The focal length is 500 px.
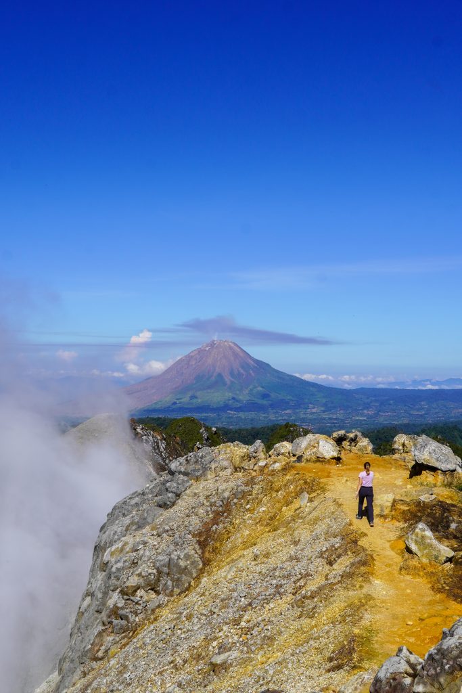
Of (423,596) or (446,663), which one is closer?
(446,663)

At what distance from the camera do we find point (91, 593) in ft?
120

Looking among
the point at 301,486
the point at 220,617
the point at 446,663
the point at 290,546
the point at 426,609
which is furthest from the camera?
the point at 301,486

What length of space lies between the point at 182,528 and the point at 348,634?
19679 millimetres

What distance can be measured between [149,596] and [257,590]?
10111 mm

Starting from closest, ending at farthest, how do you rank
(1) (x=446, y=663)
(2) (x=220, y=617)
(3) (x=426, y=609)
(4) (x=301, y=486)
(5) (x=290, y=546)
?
(1) (x=446, y=663)
(3) (x=426, y=609)
(2) (x=220, y=617)
(5) (x=290, y=546)
(4) (x=301, y=486)

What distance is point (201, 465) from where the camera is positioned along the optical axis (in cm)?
4247

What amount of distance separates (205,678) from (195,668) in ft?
4.18

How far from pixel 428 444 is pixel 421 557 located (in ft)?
45.0

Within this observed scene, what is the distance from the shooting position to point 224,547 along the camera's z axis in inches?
1241

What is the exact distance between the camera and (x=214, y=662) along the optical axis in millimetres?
19266

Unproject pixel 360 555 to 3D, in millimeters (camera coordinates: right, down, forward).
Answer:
(5950, 9560, 22734)

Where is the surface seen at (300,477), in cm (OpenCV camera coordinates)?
(491, 923, 3500)

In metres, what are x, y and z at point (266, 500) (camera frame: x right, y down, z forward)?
(2.47, 10.60, 34.19)

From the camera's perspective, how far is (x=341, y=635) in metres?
16.9

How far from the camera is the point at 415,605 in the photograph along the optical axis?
1822cm

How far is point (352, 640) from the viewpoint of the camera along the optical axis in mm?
16172

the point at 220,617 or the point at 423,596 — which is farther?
the point at 220,617

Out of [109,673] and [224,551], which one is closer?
[109,673]

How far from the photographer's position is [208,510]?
3556 centimetres

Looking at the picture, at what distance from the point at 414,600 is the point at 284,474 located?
1811 cm

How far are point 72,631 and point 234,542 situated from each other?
52.6ft

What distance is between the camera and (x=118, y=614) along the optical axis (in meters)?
30.6
